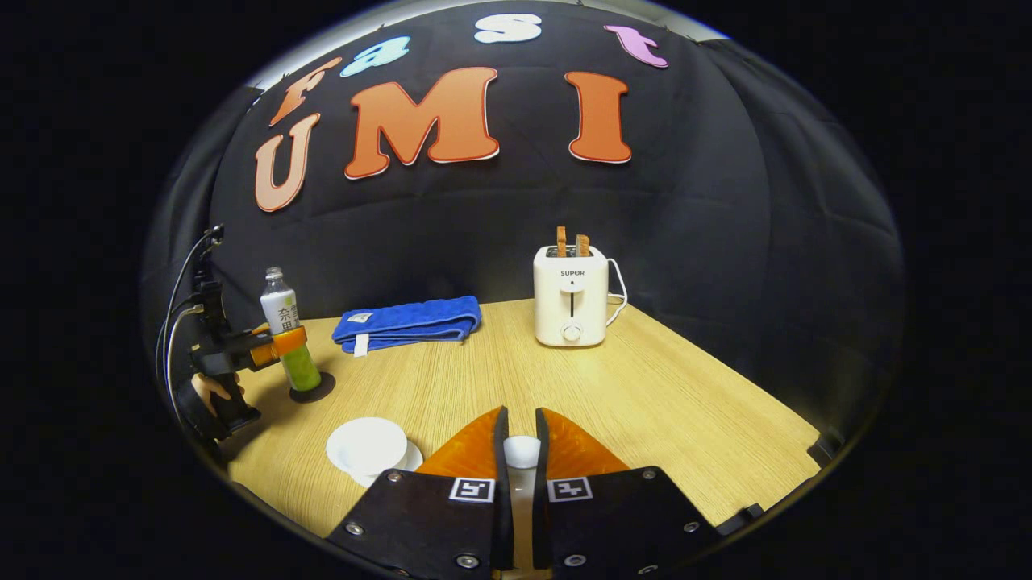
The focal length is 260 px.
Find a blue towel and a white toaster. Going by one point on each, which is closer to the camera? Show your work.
Blue towel: pixel (435, 319), depth: about 54.4 cm
White toaster: pixel (571, 279), depth: about 40.4 cm
Depths: 40.4 < 54.4
Answer: white toaster
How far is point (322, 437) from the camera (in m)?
0.21
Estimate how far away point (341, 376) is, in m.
0.37
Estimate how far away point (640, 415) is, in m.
0.25
